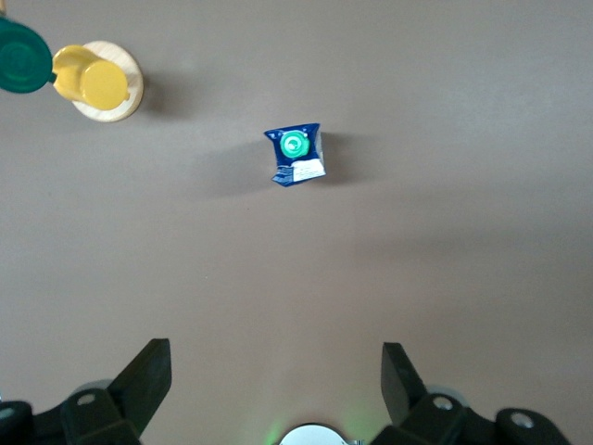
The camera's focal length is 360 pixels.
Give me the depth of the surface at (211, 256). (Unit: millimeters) About 674 mm.
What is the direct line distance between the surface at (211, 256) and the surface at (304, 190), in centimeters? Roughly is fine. About 21 cm.
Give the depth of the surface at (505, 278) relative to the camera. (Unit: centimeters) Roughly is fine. About 66 cm.
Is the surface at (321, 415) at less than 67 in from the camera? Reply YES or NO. YES.
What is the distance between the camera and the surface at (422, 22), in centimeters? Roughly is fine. About 58 cm.
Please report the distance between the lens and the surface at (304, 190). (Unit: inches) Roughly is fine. About 25 in.
